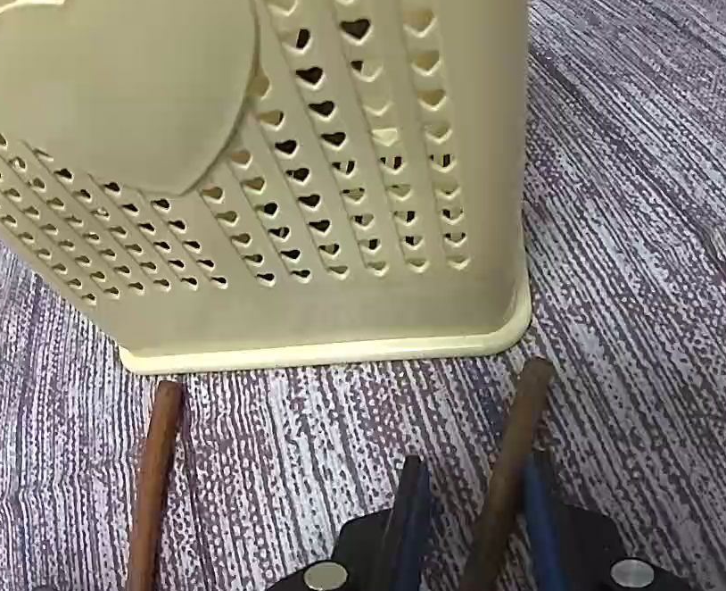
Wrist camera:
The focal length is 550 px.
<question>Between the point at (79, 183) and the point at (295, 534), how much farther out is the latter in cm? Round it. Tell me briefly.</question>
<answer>The range offset of the point at (295, 534) beyond the point at (79, 183) is 3 cm.</answer>
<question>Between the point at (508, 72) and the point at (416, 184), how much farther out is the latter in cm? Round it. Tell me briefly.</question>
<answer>The range offset of the point at (416, 184) beyond the point at (508, 72) is 2 cm.</answer>
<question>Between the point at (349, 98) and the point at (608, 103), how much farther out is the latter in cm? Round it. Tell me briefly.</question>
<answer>The range offset of the point at (608, 103) beyond the point at (349, 98) is 11 cm.</answer>
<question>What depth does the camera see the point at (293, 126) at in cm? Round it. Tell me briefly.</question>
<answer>The point at (293, 126) appears at a camera distance of 9 cm.</answer>
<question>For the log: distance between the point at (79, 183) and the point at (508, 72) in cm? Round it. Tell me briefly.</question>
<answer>Taking depth into account, the point at (79, 183) and the point at (508, 72) are 9 cm apart.</answer>
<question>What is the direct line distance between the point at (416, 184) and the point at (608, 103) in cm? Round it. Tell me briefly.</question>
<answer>distance from the point at (416, 184) to the point at (608, 103) is roughly 14 cm</answer>
